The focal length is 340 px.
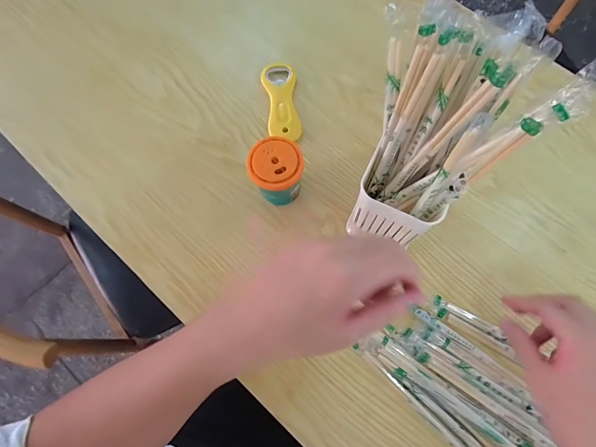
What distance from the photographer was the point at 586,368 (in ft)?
0.79

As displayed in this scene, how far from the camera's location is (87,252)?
72.6 cm

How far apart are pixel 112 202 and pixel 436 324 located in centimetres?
40.4

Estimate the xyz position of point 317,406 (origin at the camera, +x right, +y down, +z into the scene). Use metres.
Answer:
(0.021, 0.190, 0.351)

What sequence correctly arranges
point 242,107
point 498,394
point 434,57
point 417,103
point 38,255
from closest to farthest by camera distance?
point 434,57
point 417,103
point 498,394
point 242,107
point 38,255

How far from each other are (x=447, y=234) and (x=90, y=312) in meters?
1.10

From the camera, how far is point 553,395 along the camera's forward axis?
0.25m

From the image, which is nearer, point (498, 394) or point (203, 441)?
point (498, 394)

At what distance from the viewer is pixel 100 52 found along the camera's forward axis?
1.722ft

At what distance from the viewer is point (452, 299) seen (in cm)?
37.6

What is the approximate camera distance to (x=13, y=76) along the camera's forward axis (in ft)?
1.61

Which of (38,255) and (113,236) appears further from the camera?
(38,255)

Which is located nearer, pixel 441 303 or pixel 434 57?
pixel 434 57

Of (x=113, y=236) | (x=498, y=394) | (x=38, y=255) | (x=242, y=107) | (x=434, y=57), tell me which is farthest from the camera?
(x=38, y=255)

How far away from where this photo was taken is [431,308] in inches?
14.54

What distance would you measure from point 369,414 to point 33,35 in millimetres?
685

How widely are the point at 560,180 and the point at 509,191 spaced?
7.0cm

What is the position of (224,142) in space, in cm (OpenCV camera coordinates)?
(-9.4, -10.5, 44.6)

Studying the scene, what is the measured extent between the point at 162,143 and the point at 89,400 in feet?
0.96

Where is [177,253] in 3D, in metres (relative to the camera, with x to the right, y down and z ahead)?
(-0.143, 0.035, 0.412)

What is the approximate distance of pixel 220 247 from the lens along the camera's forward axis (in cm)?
41.8

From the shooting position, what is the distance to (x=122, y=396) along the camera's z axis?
0.28 metres

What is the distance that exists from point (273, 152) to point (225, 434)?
386 mm
